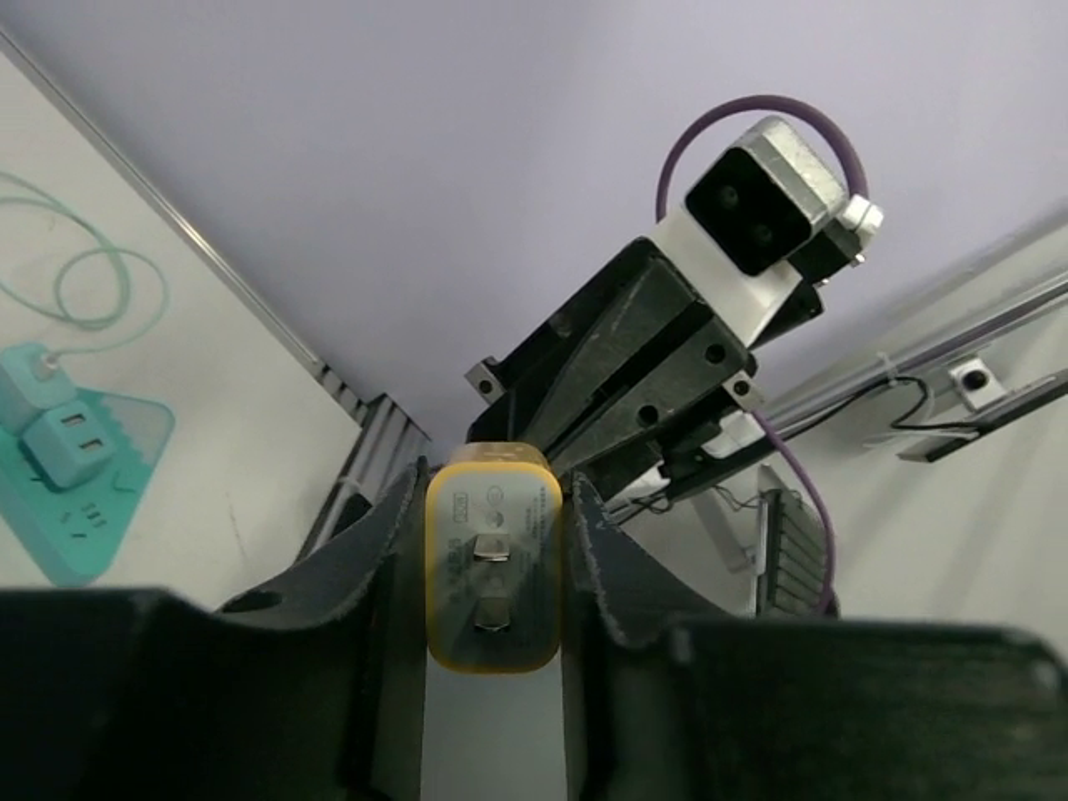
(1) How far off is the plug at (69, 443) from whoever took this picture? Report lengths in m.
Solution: Around 0.377 m.
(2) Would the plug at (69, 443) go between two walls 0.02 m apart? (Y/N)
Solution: N.
